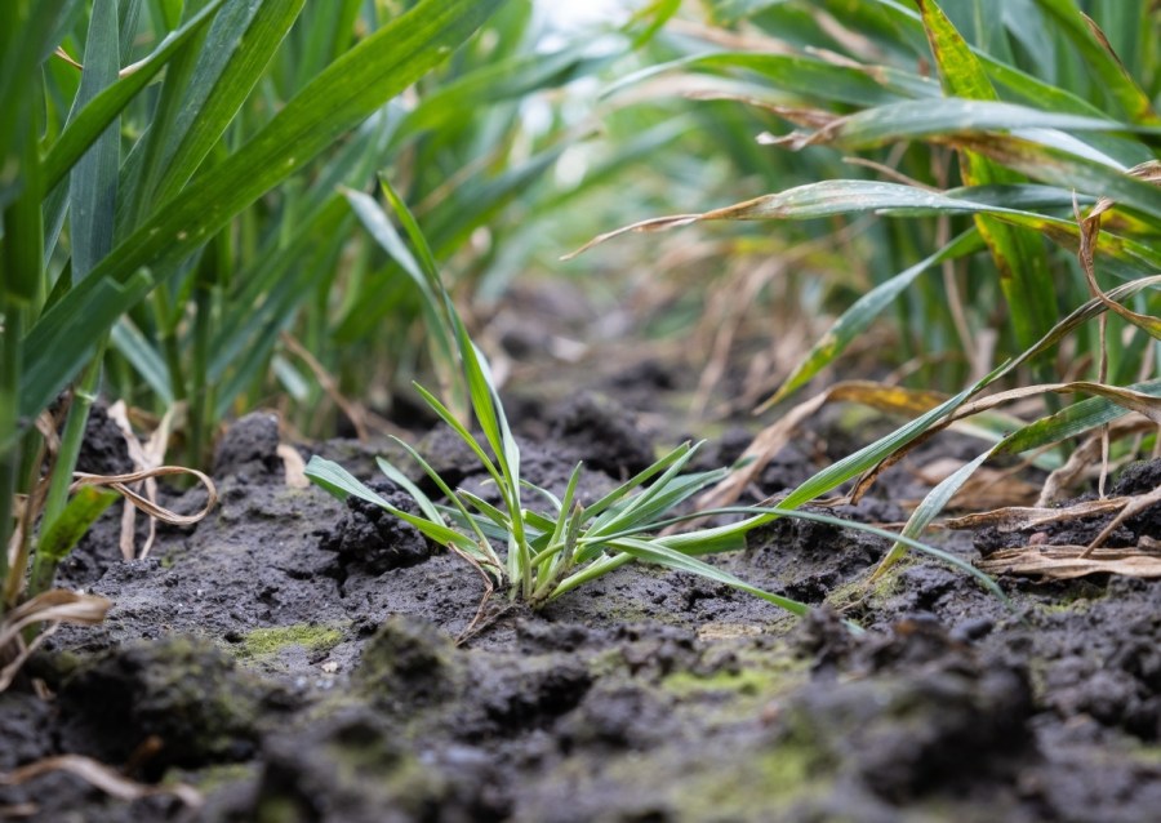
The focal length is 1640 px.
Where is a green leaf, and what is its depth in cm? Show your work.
Pixel: (868, 314)
Edge pixels: (760, 409), (977, 231)
Apparent span = sqrt((977 - 760)**2 + (409 - 231)**2) = 281 px
True span ~ 10.9 cm
Depth = focal length * true span / apparent span = 1640 * 10.9 / 281 = 63.6 cm
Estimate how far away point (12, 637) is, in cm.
45.3
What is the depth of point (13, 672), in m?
0.45
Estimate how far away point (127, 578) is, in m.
0.56
